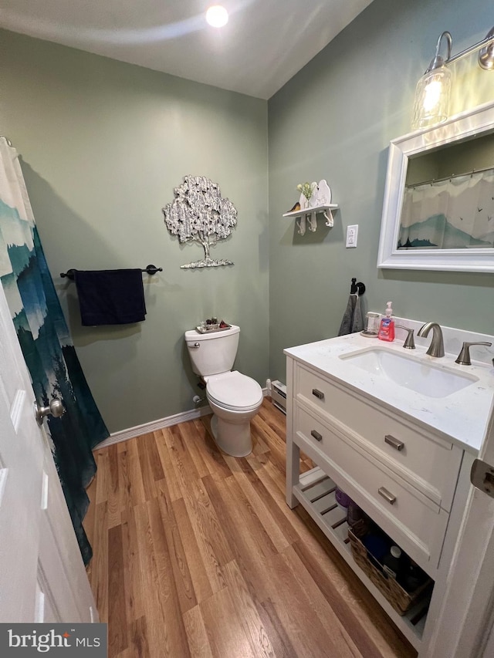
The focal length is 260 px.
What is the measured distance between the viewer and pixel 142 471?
5.48ft

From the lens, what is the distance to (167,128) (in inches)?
66.3

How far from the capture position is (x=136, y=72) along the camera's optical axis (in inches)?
61.2

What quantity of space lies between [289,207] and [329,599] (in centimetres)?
213

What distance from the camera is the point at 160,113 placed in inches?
65.1

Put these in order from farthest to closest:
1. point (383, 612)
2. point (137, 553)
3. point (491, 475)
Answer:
point (137, 553)
point (383, 612)
point (491, 475)

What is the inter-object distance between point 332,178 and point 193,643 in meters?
2.21

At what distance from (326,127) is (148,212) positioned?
1201 millimetres

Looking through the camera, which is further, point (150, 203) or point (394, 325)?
point (150, 203)

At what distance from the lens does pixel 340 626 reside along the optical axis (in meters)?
0.96

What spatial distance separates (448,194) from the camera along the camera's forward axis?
3.48ft

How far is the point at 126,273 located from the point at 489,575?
6.20 feet

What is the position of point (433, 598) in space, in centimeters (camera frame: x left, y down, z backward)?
(-54, 78, -75)

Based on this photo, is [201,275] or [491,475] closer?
[491,475]

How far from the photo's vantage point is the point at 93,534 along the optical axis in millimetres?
1297

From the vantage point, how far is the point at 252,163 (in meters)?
2.00

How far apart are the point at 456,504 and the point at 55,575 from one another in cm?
97

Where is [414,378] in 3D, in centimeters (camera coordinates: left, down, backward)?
(-72, 21, -112)

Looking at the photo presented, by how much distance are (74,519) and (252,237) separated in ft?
6.58

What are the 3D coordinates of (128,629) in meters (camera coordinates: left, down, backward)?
(0.44, 1.11, -0.97)

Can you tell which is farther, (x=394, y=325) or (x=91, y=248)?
(x=91, y=248)

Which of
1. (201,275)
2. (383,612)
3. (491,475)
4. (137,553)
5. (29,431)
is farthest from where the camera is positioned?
(201,275)

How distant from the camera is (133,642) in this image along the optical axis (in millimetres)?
934
